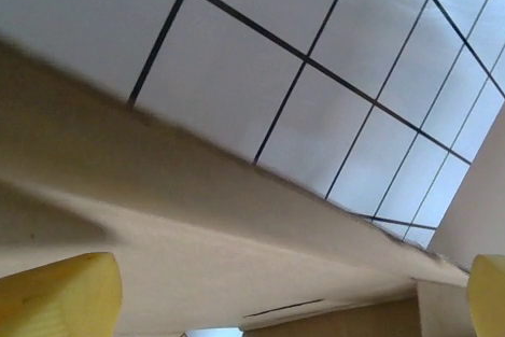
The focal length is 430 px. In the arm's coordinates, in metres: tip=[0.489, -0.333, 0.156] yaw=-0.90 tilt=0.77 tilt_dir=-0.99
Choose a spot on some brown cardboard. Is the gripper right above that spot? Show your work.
Brown cardboard: at (220, 244)
Spot straight below the gripper: (222, 213)
Gap right in the image: about 0.000 m
Gap up in the image: about -0.014 m
Image right, in the arm's axes = (cos(yaw), sin(yaw)) = (cos(-0.90), sin(-0.90)) = (0.622, -0.783)
Image up, in the arm's axes = (-sin(yaw), cos(yaw)) = (0.783, 0.622)
Move = gap right * image right + gap up * image up = 0.000 * (0.622, -0.783) + (-0.014) * (0.783, 0.622) = (-0.011, -0.009) m
Goal = tip + move = (0.489, -0.333) + (-0.011, -0.009) = (0.478, -0.342) m
Distance to move = sqrt((-0.011)^2 + (-0.009)^2) = 0.014 m
Lined up (within 0.02 m)? 0.014 < 0.02, so yes
